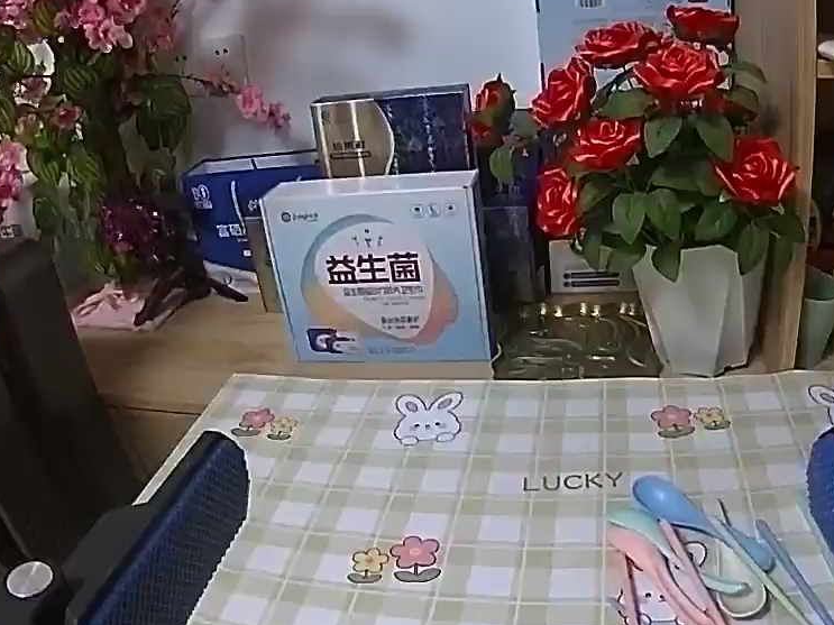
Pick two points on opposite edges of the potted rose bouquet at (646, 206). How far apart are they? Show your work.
Physical span ≈ 23.4 cm
Edges: (572, 242), (779, 144)
Apparent span = sqrt((779 - 572)^2 + (242 - 144)^2) = 229 px
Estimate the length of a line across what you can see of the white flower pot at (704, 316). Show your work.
Physical span ≈ 13.3 cm
Edges: (647, 321), (760, 301)
Apparent span = sqrt((760 - 647)^2 + (321 - 301)^2) = 115 px
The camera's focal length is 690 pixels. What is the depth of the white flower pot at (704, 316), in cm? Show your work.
Distance from the camera = focal length * physical span / apparent span = 690 * 13.3 / 115 = 79.8 cm
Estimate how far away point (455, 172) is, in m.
0.858
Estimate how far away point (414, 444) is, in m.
0.680
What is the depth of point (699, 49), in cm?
59.7
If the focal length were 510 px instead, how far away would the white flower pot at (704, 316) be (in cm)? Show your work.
Distance from the camera = focal length * physical span / apparent span = 510 * 13.3 / 115 = 59.0 cm
